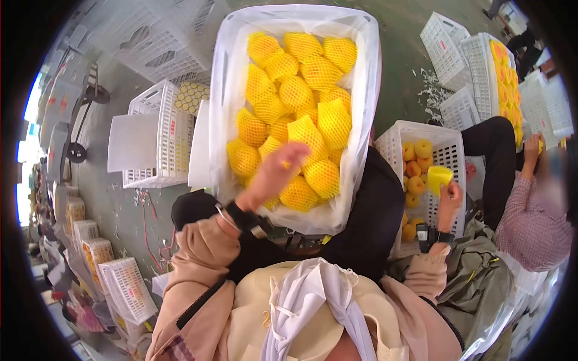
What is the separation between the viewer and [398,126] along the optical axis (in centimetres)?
48.6

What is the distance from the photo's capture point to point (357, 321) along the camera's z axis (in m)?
0.153

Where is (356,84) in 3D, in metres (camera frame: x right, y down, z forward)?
(0.130, -0.211, 0.357)

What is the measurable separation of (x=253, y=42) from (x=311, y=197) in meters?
0.455

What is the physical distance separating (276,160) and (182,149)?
26.44 inches

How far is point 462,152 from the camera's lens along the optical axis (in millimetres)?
459

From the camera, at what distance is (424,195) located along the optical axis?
64.4cm

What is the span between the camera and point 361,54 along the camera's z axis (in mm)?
315

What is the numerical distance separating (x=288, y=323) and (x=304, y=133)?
370mm

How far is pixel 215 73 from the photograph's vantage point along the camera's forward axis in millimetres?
353

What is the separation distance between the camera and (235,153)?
1.526 ft

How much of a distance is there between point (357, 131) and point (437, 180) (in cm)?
23.4

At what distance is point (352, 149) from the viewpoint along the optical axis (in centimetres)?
39.9

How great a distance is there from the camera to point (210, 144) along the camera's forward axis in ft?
1.378

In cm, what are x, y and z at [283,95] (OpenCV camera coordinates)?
(-3.6, -21.7, 44.2)

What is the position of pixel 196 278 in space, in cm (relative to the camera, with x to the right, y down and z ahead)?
(-16.2, 15.7, 23.0)

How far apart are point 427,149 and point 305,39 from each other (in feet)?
1.965
